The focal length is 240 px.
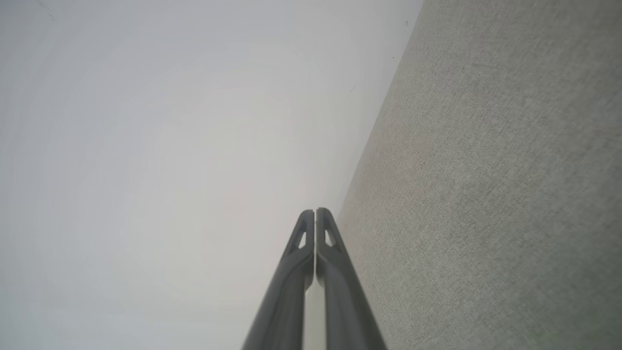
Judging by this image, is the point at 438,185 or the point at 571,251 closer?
the point at 571,251

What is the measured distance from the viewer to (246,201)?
613 mm

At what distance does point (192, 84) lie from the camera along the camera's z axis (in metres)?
0.468

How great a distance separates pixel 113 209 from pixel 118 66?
336mm

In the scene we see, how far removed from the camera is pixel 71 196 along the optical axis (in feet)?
1.739

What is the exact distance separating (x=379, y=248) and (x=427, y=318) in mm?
98

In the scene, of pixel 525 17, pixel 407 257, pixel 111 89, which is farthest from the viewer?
pixel 111 89

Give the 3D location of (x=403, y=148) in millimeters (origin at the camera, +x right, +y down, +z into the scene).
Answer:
(107, -30, 274)

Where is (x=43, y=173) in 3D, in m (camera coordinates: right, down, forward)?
(-0.588, -0.003, 0.495)

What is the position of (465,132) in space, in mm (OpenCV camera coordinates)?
(121, -33, 186)

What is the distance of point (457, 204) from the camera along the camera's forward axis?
7.12 inches

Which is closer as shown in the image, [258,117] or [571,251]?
[571,251]

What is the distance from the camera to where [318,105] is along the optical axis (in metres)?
0.559

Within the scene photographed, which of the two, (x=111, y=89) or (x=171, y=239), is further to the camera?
(x=171, y=239)

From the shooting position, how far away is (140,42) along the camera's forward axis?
1.355 ft

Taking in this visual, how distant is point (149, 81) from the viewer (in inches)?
17.65

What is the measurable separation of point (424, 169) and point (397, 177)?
49 millimetres

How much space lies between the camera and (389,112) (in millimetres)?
341

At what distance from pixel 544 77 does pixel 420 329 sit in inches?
7.95

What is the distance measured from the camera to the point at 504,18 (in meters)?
0.168

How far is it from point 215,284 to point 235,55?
2.104ft

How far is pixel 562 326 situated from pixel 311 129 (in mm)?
513

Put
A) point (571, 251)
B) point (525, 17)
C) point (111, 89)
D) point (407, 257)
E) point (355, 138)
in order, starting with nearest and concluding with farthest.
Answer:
point (571, 251), point (525, 17), point (407, 257), point (111, 89), point (355, 138)
